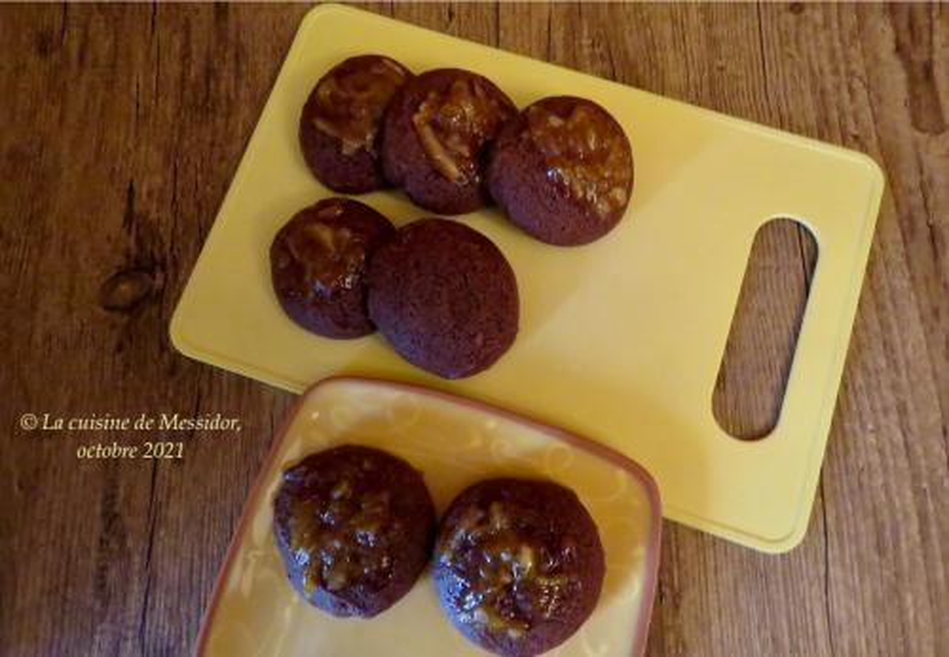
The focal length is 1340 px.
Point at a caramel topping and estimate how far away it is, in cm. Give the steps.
Position in the image: (505, 570)
Opposite edges: (458, 523), (551, 616)
Size in pixels = sqrt((551 - 458)**2 + (616 - 523)**2) = 132 px
True size ~ 4.6 cm
Distance from the camera = focal length * true size / size in pixels = 1340 * 4.6 / 132 = 46.7 cm
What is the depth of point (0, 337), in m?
0.53
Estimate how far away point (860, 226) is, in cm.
53.4
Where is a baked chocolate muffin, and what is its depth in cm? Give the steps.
Position in the image: (353, 528)
Opposite edges: (344, 445), (361, 616)
Size in pixels = sqrt((361 - 344)**2 + (616 - 445)**2) = 172 px
True size ~ 6.2 cm
Distance from the camera = focal length * true size / size in pixels = 1340 * 6.2 / 172 = 48.3 cm
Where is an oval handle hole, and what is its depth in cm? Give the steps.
Position in the image: (765, 329)
Opposite edges: (739, 437), (792, 219)
Size in pixels = sqrt((792 - 739)**2 + (437 - 219)**2) = 224 px
True size ~ 8.9 cm
Distance from the camera = focal length * true size / size in pixels = 1340 * 8.9 / 224 = 53.2 cm
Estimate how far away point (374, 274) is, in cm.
50.2
